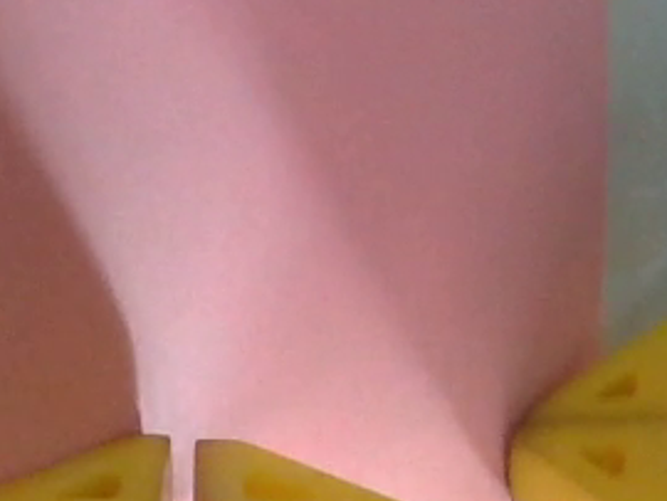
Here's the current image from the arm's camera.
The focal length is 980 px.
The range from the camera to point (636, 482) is 12 cm.
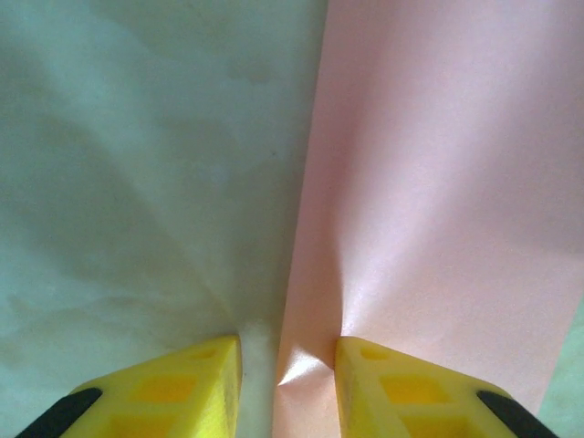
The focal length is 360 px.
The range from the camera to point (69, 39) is 7 cm.
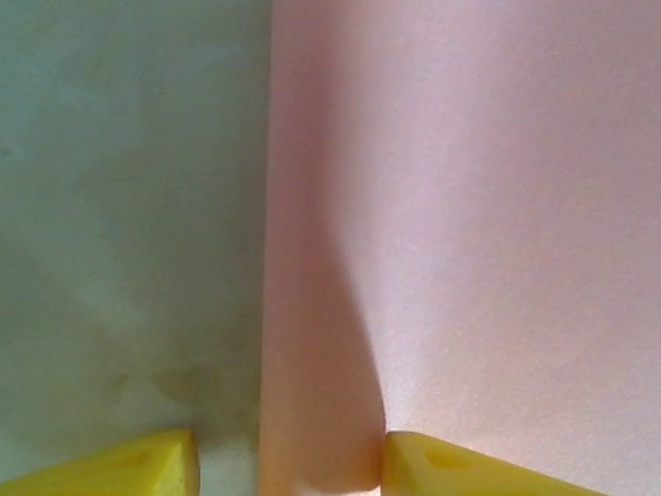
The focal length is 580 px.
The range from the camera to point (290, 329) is 9 cm.
